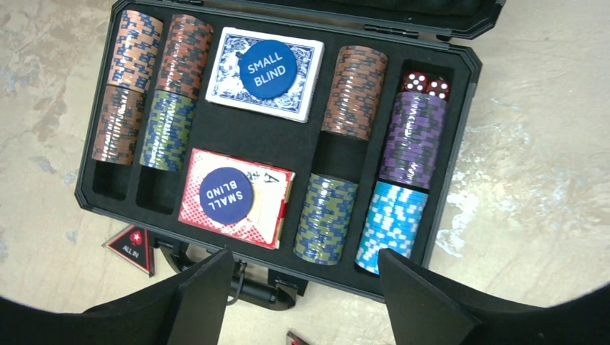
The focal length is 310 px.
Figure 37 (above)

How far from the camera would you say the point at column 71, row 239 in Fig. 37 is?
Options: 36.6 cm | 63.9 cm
36.6 cm
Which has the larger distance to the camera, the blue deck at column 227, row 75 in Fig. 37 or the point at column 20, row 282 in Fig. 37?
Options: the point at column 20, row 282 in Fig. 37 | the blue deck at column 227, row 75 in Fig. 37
the point at column 20, row 282 in Fig. 37
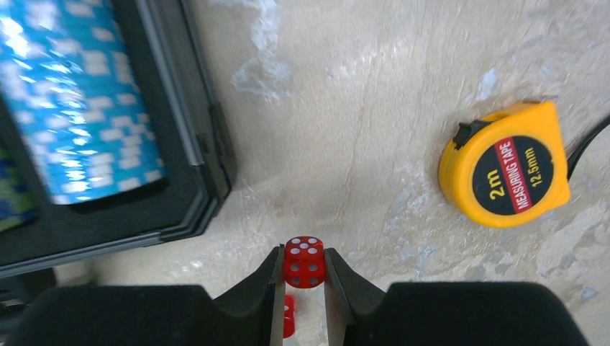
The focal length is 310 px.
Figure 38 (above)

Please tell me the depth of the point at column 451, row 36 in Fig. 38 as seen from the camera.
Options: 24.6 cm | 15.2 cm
15.2 cm
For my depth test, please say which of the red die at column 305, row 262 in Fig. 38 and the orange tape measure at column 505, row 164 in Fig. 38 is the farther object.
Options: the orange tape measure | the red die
the orange tape measure
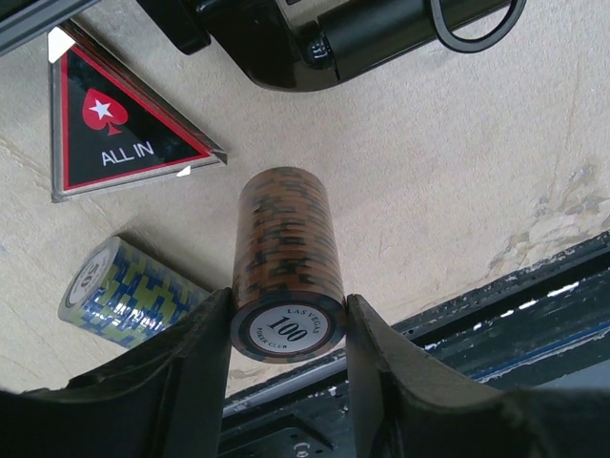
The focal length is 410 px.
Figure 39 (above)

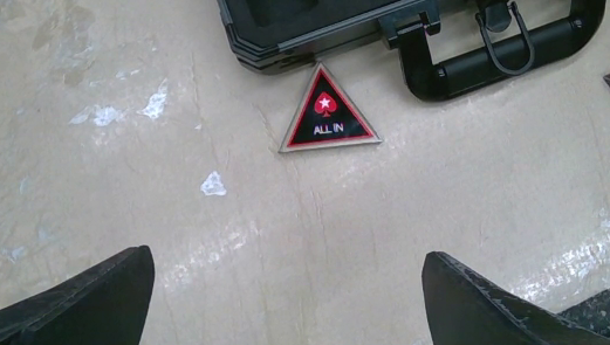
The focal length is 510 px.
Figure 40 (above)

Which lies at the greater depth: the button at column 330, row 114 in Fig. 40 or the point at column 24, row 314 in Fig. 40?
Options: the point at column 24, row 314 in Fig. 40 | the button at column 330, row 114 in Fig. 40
the button at column 330, row 114 in Fig. 40
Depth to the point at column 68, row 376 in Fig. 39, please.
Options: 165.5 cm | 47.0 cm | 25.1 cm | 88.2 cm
25.1 cm
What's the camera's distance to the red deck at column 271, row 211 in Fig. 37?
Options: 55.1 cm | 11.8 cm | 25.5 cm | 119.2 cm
25.5 cm
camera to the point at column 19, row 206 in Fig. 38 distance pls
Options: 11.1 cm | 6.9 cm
11.1 cm
